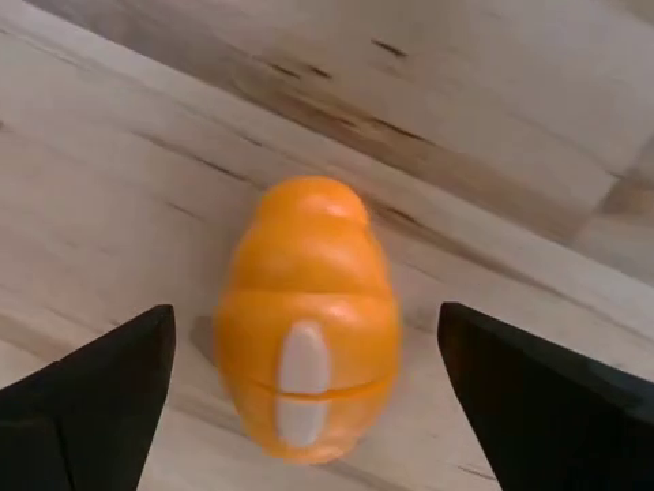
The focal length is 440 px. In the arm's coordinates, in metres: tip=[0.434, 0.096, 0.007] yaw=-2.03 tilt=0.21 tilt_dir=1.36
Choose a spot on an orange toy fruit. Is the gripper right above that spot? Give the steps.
Orange toy fruit: pixel (308, 332)
Going straight down, the gripper lands at: (312, 321)
Error right in the image ≈ 0.001 m
Error up in the image ≈ 0.011 m (measured parallel to the ground, though from here the point appears below the landing spot)
Image right, in the arm's axes = (cos(yaw), sin(yaw)) = (cos(-2.03), sin(-2.03)) = (-0.443, -0.896)
Image up, in the arm's axes = (-sin(yaw), cos(yaw)) = (0.896, -0.443)
Move = error right × image right + error up × image up = 0.001 × (-0.443, -0.896) + 0.011 × (0.896, -0.443) = (0.009, -0.006) m
Target = tip + move = (0.434, 0.096) + (0.009, -0.006) = (0.443, 0.090) m
Length of the move = √(0.009² + (-0.006)²) = 0.011 m
Lined up (within 0.02 m)? 0.011 < 0.02, so yes
